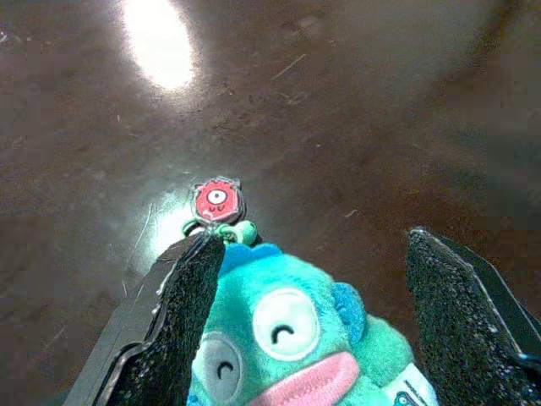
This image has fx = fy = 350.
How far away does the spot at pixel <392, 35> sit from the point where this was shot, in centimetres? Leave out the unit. 24.3
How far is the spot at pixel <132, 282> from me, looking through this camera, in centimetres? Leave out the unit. 16.2
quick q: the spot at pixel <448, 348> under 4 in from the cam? Yep
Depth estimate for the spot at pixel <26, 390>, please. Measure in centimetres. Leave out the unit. 14.1
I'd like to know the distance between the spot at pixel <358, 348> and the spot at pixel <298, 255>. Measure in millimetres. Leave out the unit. 56
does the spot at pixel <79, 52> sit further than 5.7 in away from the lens Yep
